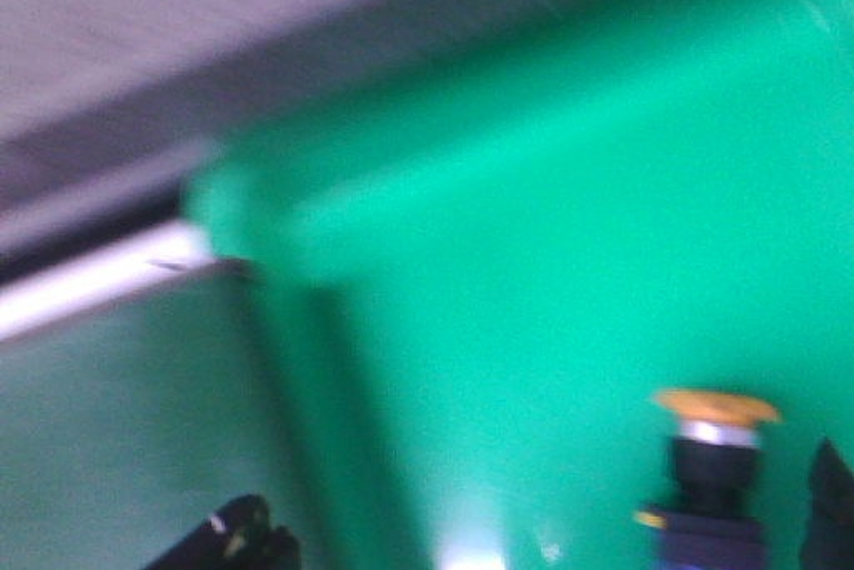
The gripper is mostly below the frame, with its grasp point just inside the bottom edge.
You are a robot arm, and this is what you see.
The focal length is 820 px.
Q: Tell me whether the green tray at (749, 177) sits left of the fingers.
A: nope
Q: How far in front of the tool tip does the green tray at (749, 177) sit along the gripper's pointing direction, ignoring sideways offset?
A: Still 195 millimetres.
